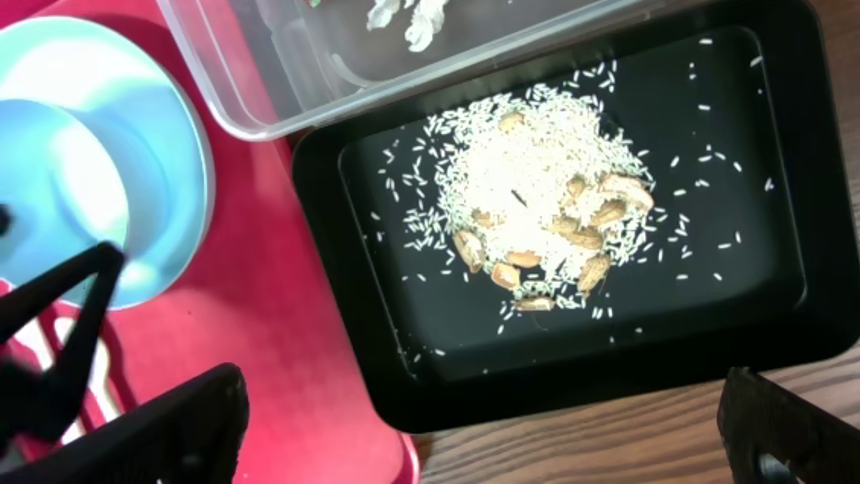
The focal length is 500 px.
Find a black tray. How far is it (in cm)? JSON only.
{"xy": [792, 271], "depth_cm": 27.6}
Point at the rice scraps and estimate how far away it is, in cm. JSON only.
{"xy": [531, 203], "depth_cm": 28.4}
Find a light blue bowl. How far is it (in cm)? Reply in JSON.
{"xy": [55, 178], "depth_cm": 32.8}
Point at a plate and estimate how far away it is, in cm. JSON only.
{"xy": [160, 134], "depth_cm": 30.2}
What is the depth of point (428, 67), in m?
0.189
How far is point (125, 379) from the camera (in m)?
0.358
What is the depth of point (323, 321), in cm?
32.5
